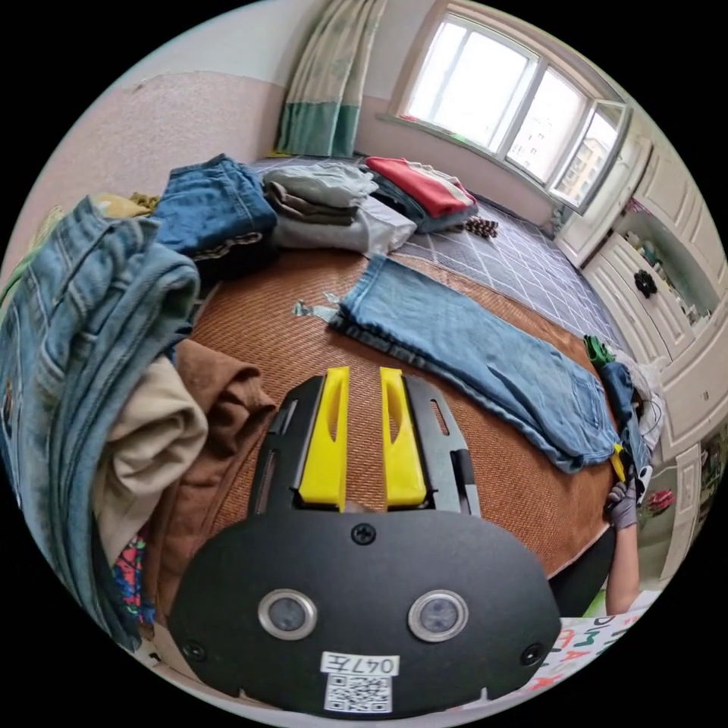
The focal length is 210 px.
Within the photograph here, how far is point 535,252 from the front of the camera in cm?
157.4

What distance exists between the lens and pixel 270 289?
0.486m

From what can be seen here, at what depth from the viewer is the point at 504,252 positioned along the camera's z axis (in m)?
1.194

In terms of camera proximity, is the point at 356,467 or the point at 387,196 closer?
the point at 356,467

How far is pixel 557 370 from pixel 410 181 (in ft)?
3.456

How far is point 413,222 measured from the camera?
0.736 metres

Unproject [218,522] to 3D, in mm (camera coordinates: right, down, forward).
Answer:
(-230, 236, 233)

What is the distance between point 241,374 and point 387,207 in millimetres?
860

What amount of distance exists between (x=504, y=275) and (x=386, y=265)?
78.5cm

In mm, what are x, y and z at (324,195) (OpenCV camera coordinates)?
(-119, -501, 485)

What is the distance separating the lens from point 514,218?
2199 mm

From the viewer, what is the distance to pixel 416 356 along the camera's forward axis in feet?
1.554

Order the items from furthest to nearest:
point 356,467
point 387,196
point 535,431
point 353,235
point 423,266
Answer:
point 387,196 > point 423,266 > point 353,235 > point 535,431 > point 356,467

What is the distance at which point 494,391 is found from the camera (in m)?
0.468

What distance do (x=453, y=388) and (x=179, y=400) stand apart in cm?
49.6

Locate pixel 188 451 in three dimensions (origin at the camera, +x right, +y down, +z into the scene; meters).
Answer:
(-0.198, 0.091, 0.179)

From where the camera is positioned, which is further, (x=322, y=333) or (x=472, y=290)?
(x=472, y=290)

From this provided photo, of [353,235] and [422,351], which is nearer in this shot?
[422,351]

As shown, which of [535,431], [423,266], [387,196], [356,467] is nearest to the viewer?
[356,467]

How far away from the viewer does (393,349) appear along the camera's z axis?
472 millimetres

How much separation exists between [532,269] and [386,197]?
1.241m

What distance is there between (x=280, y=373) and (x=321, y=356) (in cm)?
9.0

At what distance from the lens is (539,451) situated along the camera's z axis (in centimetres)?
44.2
